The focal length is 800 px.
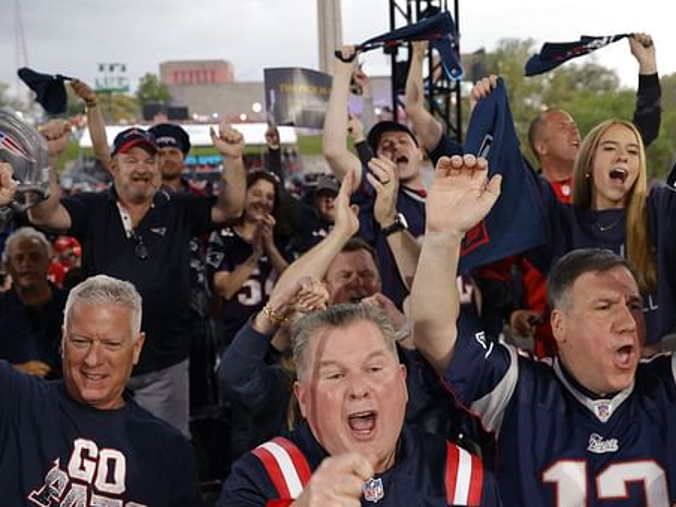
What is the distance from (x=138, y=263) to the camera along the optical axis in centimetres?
479

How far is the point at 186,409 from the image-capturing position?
5.07 meters

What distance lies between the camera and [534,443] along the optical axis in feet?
7.47

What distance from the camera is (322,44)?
69420 millimetres

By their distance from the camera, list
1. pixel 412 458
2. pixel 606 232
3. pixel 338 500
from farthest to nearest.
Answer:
pixel 606 232, pixel 412 458, pixel 338 500

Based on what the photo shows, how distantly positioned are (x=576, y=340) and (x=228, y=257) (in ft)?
14.1

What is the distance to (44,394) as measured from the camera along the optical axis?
269 cm

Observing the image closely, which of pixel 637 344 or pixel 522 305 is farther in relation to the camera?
pixel 522 305

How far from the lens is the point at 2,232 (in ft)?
22.9

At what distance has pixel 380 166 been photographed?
354 centimetres

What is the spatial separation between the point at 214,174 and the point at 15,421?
122ft

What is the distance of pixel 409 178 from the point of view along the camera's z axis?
5.00m

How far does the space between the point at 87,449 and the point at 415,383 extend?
1.18m

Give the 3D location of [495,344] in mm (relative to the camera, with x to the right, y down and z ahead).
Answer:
(482, 278, 2384)

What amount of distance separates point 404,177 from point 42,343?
2303mm

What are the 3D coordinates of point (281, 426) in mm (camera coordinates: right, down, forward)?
(-229, 723, 3327)

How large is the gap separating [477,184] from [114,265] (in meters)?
2.90

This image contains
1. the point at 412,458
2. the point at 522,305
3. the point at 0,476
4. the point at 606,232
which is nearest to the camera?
the point at 412,458

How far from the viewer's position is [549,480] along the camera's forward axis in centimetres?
222

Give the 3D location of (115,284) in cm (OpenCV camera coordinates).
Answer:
(-74, 11, 278)

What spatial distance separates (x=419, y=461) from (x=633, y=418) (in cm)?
70

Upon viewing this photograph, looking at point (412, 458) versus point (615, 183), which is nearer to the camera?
point (412, 458)

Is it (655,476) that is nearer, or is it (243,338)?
(655,476)
